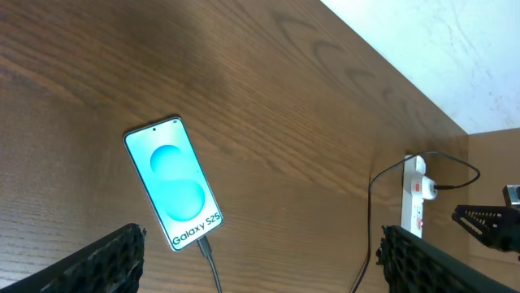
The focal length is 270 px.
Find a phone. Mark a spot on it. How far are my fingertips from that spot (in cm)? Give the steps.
Where the fingertips would meet: at (259, 240), depth ~ 9.5 cm
Phone: at (158, 143), depth ~ 29.9 cm
Forward = object depth - fingertip depth = 29.9 - 9.5 = 20.4 cm
Right of the fingertips ~ -11.8 cm
Down from the fingertips ~ -3.8 cm
Distance = sqrt(forward**2 + right**2 + down**2) = sqrt(20.4**2 + (-11.8)**2 + (-3.8)**2) = 23.9 cm
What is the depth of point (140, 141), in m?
0.290
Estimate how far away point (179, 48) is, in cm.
33.5
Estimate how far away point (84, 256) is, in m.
0.065
